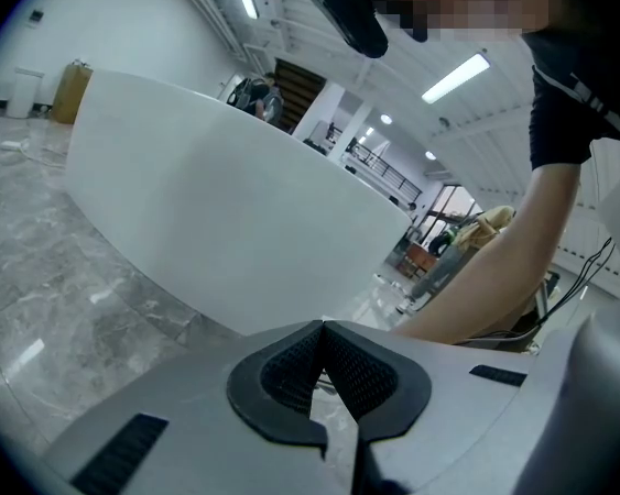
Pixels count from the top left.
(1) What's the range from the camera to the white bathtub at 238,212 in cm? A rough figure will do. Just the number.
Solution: 37
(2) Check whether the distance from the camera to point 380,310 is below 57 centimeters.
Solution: no
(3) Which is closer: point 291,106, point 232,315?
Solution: point 232,315
